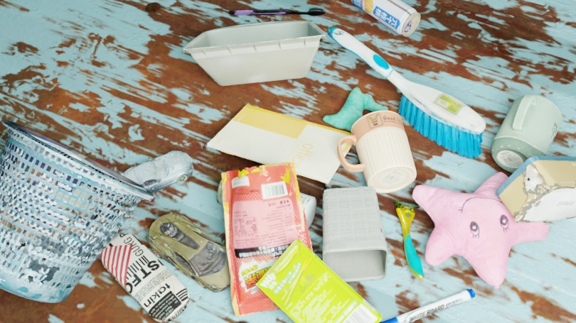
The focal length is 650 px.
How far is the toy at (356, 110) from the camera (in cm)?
111.1
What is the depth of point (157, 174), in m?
1.032
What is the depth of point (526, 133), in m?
0.980
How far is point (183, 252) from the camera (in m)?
0.945
